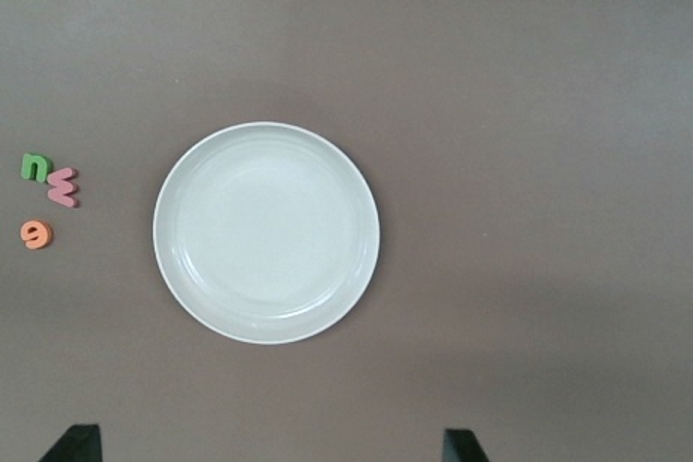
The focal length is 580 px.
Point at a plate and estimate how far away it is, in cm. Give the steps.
Position in the image: (267, 216)
Endpoints: (153, 233), (378, 233)
Size in the image = 378 - 153 = 225 px
True size ≈ 19.9 cm
Distance = focal length × true size / size in the image = 580 × 19.9 / 225 = 51.3 cm
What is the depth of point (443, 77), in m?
0.502
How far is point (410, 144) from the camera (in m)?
0.514
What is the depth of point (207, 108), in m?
0.516
